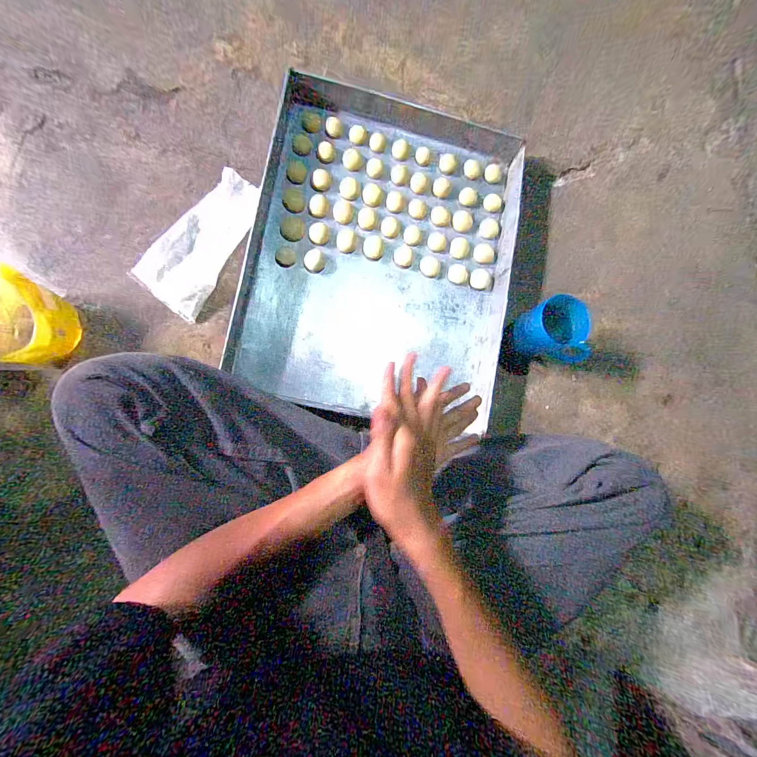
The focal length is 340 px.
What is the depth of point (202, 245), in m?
0.517
